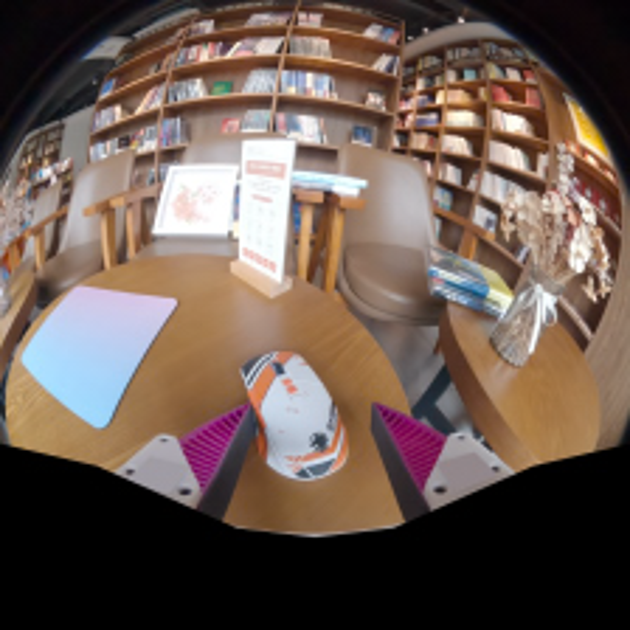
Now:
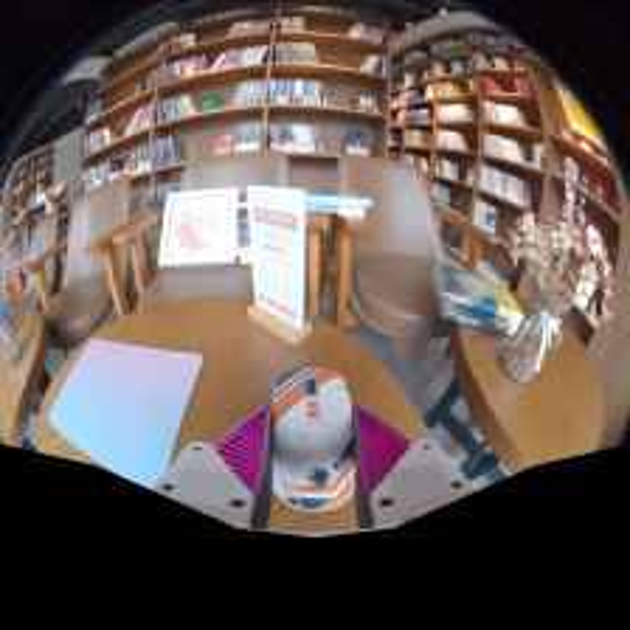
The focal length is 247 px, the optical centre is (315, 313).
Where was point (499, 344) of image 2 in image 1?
[490, 326]
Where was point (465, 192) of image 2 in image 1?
[467, 198]
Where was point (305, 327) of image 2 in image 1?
[284, 282]
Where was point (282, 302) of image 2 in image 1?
[264, 254]
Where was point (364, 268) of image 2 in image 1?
[356, 252]
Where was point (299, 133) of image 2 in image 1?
[305, 124]
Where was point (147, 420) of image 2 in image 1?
[110, 356]
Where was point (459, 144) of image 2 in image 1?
[465, 150]
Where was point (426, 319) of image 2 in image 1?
[415, 302]
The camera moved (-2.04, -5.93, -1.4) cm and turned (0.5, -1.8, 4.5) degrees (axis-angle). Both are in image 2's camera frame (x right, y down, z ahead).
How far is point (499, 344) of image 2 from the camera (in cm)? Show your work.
Same point in image 1: (490, 326)
Lens distortion: too large to triangulate
Depth by eye ≈ 37.7 cm
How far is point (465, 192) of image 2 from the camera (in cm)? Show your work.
Same point in image 1: (467, 198)
Lens distortion: too large to triangulate
Depth by eye ≈ 203.4 cm
